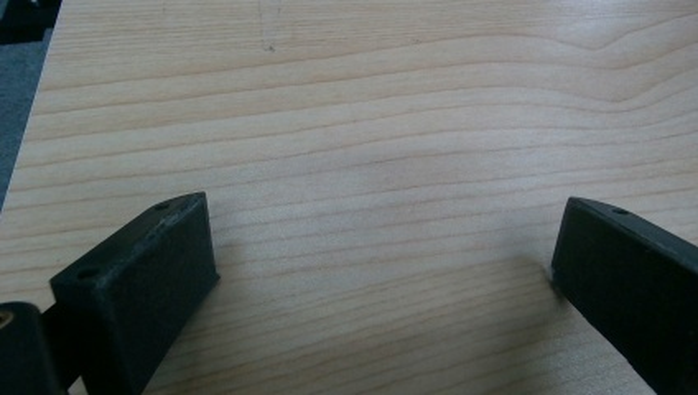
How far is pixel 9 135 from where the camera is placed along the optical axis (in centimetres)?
11.9

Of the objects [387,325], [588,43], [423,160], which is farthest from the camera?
[588,43]

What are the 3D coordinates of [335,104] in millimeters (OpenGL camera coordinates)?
(-5, 32, -123)

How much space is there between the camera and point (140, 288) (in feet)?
0.201

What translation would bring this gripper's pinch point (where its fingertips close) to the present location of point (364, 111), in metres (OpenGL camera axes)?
(-0.004, 0.037, -0.008)

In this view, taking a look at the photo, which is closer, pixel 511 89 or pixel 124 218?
pixel 124 218

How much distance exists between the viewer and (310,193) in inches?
4.28

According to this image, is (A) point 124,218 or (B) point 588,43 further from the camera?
(B) point 588,43

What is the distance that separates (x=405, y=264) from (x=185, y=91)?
9.4 centimetres

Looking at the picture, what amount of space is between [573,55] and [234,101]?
0.126m

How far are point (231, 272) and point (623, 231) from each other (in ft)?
0.300

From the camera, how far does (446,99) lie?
12.4 centimetres

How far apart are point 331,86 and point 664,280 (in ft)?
0.340

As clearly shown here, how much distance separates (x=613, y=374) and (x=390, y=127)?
0.091 m

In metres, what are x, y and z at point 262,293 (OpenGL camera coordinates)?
(-0.023, -0.026, -0.096)

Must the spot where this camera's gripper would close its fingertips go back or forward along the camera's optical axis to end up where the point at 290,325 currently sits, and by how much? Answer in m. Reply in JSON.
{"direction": "back", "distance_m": 0.021}

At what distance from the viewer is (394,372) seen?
0.088 metres

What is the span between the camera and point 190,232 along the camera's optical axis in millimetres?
75

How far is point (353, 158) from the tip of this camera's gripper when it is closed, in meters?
0.022

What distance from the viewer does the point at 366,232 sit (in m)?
0.104

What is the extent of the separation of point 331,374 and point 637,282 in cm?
6.8

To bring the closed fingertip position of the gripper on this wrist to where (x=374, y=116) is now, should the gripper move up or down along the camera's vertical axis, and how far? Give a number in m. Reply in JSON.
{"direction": "up", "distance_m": 0.035}

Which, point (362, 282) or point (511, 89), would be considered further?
point (511, 89)

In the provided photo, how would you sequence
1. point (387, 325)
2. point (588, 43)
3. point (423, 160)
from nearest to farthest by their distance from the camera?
1. point (387, 325)
2. point (423, 160)
3. point (588, 43)

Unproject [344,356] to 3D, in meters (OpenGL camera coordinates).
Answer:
(-0.001, -0.040, -0.090)

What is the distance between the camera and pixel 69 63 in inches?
5.00

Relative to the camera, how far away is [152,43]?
132mm
